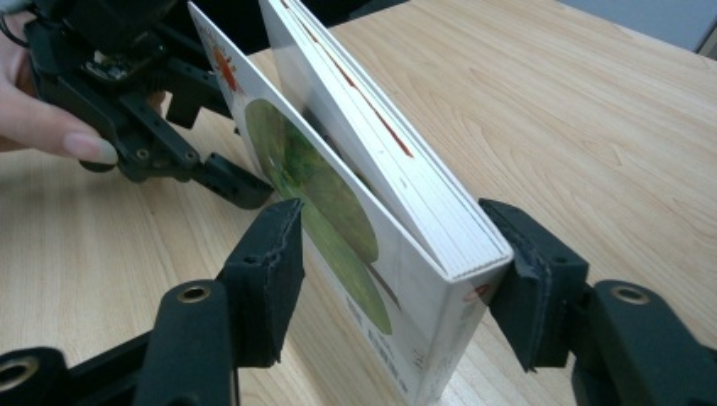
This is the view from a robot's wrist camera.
How much farther into the scene does pixel (151, 100) lie than pixel (543, 332)? I need it in inches.
Answer: around 6.1 inches
Distance of pixel (548, 351) from camera < 2 inches? Return a boolean.
Answer: false
how about pixel (474, 115), is it farther than 5 inches from the camera
Return a boolean.
Answer: true
How do pixel (628, 119) and pixel (467, 241) compare, which is closer to the camera?
Answer: pixel (467, 241)
What is the depth value of pixel (592, 120)? I need it in inches.
Answer: around 11.4 inches
Checking: how far is pixel (628, 119) from pixel (543, 332)? I need it in inches.
Answer: around 11.7 inches
